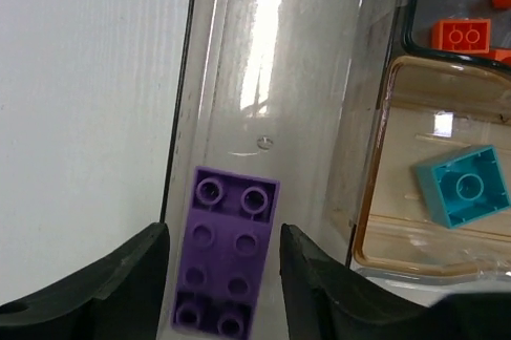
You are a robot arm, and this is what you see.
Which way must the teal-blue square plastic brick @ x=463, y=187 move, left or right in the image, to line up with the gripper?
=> left
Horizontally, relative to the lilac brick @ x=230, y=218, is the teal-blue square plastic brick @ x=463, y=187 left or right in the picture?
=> right
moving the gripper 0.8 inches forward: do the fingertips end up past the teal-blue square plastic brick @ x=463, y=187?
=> no
